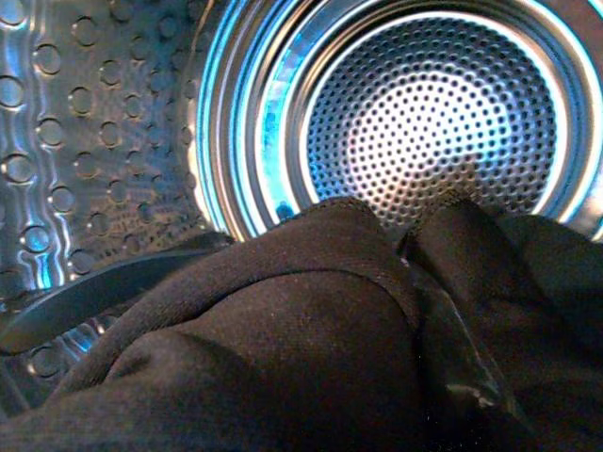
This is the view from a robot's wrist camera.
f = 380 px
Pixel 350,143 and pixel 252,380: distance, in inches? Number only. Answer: 19.0
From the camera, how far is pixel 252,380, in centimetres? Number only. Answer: 6.4
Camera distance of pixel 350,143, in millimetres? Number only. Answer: 520
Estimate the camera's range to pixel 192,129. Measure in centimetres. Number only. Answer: 48.6
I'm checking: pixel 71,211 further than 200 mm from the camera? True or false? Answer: True.
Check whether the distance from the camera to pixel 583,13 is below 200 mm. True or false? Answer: False.
